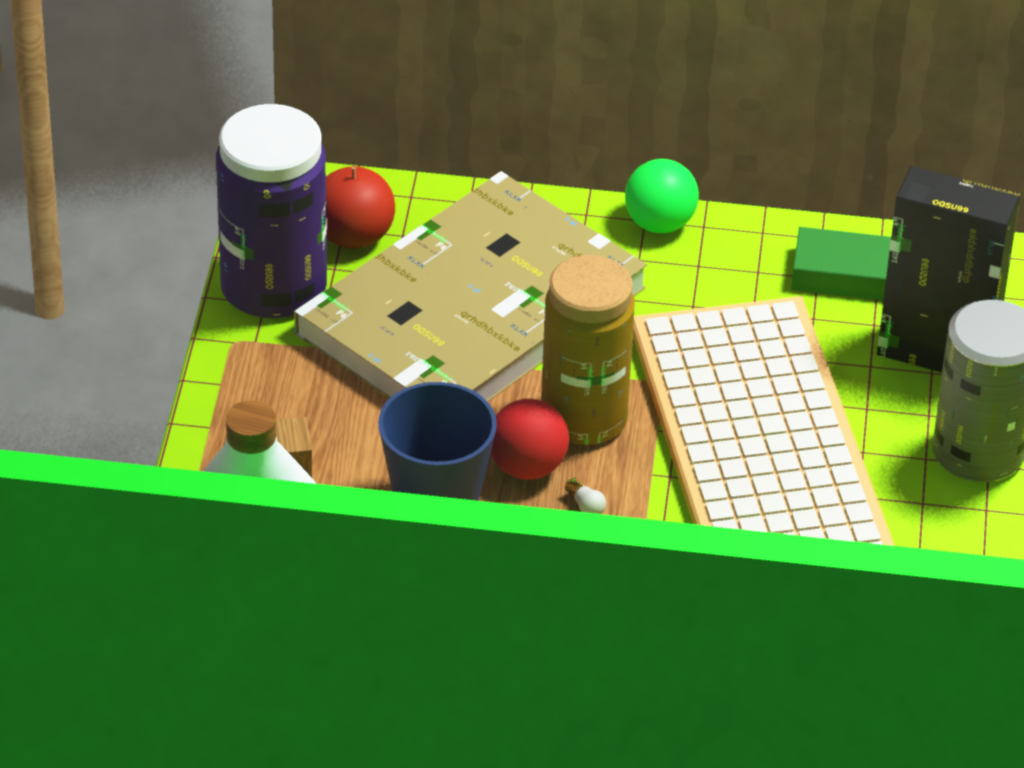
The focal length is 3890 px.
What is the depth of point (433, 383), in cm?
269.5
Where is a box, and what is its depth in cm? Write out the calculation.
Location: (942, 261)
Edge pixels: (888, 263), (1006, 281)
Apparent size = √((1006 − 888)² + (281 − 263)²) = 119 px
Actual size ≈ 8.5 cm
Distance = focal length × actual size / apparent size = 3890 × 8.5 / 119 = 277.9 cm
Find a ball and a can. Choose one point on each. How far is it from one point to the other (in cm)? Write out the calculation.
Ball: pixel (661, 196), depth ≈ 289.5 cm
Can: pixel (982, 393), depth ≈ 268.8 cm
Difference in the image plane ≈ 25.9 cm
Depth difference = 289.5 − 268.8 = 20.7 cm
Total distance = √(difference in the image plane² + depth difference²) = √(25.9² + 20.7²) = 33.2 cm
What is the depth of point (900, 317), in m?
2.810
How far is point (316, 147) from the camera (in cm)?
277.1
